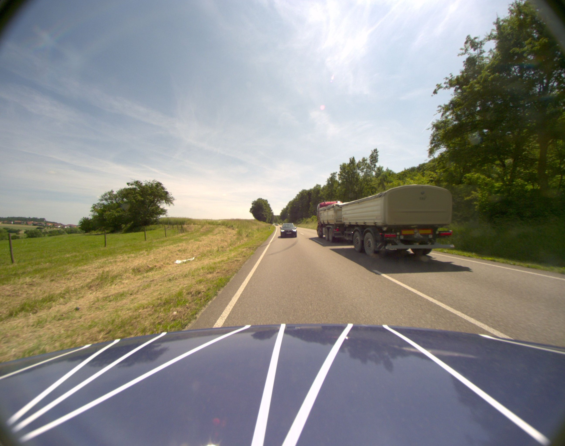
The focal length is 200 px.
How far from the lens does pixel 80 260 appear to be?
1007 cm

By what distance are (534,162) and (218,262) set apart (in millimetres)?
18565

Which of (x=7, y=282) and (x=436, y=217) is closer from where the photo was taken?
(x=436, y=217)

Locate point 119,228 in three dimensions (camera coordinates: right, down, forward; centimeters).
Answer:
(-4672, 103, 5639)

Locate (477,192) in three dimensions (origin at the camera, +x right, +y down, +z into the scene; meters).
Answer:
(4.61, -0.77, 4.72)

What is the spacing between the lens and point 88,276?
7919 millimetres

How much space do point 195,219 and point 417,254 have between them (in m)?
34.3

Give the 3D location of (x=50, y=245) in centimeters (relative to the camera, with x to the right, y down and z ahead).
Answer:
(-2185, 192, 1860)

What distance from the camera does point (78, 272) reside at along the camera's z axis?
8.36m

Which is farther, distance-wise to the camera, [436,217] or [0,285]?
[0,285]

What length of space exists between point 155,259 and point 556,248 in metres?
18.0

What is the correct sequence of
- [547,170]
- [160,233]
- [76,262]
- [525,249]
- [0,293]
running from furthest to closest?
[160,233] > [547,170] > [76,262] > [525,249] > [0,293]

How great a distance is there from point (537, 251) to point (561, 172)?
310 inches

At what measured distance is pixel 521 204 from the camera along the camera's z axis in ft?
15.5

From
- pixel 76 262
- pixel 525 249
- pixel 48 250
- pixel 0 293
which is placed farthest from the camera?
pixel 48 250

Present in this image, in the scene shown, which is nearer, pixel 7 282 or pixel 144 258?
pixel 7 282

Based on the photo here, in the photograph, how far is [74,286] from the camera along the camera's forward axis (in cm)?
700

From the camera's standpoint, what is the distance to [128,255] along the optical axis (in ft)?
37.1

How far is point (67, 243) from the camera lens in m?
19.9

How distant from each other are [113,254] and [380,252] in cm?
1409

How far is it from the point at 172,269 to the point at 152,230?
31.0 m

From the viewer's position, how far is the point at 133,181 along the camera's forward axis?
38650 mm

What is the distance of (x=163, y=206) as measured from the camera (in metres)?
41.3
